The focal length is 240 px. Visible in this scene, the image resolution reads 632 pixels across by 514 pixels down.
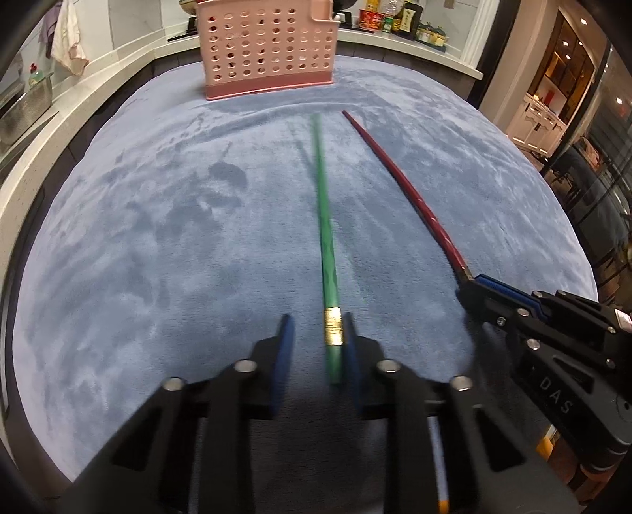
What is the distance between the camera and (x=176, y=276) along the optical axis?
4.98 inches

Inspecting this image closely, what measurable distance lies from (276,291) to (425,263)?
0.095 metres

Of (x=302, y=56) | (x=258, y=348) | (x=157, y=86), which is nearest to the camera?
(x=258, y=348)

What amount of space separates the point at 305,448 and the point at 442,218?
17.9cm

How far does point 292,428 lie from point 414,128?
29.7 centimetres

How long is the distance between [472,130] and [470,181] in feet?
0.476

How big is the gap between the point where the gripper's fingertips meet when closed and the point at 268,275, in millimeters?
36

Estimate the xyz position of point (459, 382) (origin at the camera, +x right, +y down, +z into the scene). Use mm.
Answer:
(50, 44, 66)

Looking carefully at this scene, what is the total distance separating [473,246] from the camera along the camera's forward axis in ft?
0.523

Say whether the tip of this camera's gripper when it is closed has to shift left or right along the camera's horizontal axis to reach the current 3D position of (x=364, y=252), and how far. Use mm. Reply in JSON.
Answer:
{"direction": "right", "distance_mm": 30}

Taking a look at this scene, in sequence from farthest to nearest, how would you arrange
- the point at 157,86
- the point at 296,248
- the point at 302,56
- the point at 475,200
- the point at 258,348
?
1. the point at 157,86
2. the point at 302,56
3. the point at 475,200
4. the point at 296,248
5. the point at 258,348

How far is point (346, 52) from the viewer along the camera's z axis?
62.1 centimetres

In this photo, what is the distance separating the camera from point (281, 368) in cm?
8.6

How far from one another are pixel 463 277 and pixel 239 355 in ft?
0.474

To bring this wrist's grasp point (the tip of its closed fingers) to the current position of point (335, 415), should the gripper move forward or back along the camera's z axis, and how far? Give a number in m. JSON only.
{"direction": "back", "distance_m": 0.031}

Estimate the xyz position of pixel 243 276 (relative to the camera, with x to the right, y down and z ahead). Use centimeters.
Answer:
(-4.1, 1.1, 13.2)

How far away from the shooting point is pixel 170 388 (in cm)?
6.1

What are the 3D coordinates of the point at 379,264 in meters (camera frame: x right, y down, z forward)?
(0.038, 0.005, 0.144)

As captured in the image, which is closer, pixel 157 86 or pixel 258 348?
pixel 258 348

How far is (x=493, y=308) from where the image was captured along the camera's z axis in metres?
0.107

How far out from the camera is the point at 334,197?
0.168 metres

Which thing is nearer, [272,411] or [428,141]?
[272,411]

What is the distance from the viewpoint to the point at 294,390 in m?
0.105

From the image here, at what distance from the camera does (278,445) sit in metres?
0.090

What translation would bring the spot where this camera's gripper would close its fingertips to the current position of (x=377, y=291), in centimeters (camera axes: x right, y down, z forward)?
(3.5, -1.5, 0.4)

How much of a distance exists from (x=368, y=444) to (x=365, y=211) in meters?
0.144

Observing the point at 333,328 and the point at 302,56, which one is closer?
the point at 333,328
